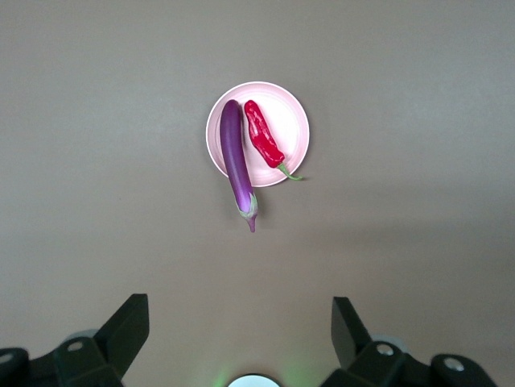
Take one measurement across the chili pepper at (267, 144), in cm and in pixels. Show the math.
Real span ≈ 15.6 cm
Edge pixels: (244, 107), (287, 177)
Apparent span = √((287 − 244)² + (177 − 107)²) = 82 px
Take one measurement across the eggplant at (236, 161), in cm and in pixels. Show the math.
Real span ≈ 23.2 cm
Edge pixels: (226, 102), (247, 224)
Apparent span = √((247 − 226)² + (224 − 102)²) = 124 px
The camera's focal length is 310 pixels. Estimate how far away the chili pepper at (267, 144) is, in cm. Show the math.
Distance = focal length × real span ÷ apparent span = 310 × 15.6 ÷ 82 = 59.0 cm
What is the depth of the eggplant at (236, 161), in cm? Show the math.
Distance = focal length × real span ÷ apparent span = 310 × 23.2 ÷ 124 = 58.0 cm
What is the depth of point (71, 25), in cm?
60.4
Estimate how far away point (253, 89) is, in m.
0.594
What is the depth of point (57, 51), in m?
0.613
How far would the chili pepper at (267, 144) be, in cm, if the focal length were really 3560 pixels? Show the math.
Distance = focal length × real span ÷ apparent span = 3560 × 15.6 ÷ 82 = 677.3 cm
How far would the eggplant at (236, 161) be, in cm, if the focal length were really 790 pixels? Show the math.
Distance = focal length × real span ÷ apparent span = 790 × 23.2 ÷ 124 = 147.8 cm
